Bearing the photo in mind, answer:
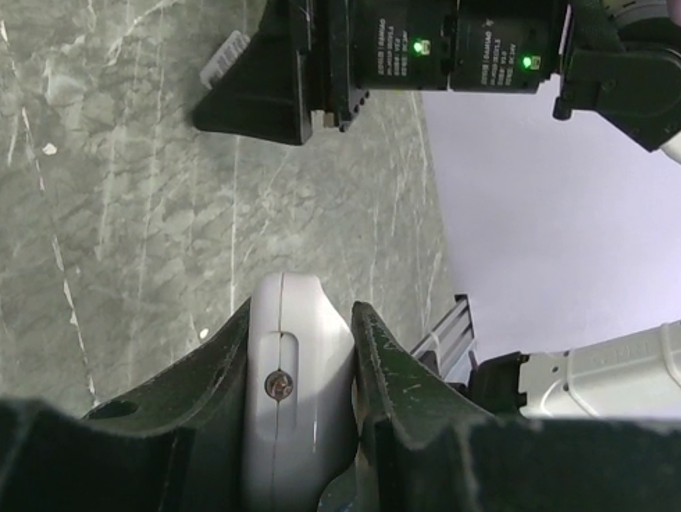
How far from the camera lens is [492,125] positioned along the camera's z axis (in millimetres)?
766

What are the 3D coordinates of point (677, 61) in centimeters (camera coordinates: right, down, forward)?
(15.5, -8.9, 24.7)

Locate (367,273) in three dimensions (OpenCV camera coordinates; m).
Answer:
(0.028, 0.018, 0.561)

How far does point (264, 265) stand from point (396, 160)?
0.999 feet

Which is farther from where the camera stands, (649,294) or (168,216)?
(649,294)

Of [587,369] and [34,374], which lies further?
[587,369]

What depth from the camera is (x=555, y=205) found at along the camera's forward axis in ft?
2.475

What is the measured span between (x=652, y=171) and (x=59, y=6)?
68.4 cm

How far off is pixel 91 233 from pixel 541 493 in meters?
0.289

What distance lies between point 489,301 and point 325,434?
2.527 ft

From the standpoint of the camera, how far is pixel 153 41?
33.2 centimetres

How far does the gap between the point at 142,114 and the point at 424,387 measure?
0.936ft

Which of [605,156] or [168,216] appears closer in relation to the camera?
[168,216]

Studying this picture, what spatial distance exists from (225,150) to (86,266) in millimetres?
140

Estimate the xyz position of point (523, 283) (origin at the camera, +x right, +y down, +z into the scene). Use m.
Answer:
(0.269, 0.040, 0.802)

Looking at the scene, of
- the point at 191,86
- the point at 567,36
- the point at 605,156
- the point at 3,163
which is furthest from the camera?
the point at 605,156

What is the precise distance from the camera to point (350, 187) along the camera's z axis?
54.7 centimetres

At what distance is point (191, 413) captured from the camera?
0.073m

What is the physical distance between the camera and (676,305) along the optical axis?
71.4cm

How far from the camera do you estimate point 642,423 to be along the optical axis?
1.35 inches

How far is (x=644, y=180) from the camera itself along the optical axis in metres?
0.697

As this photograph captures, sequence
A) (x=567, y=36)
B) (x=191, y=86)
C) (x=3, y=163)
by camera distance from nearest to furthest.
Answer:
(x=3, y=163) → (x=567, y=36) → (x=191, y=86)

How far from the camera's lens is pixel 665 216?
69.6cm
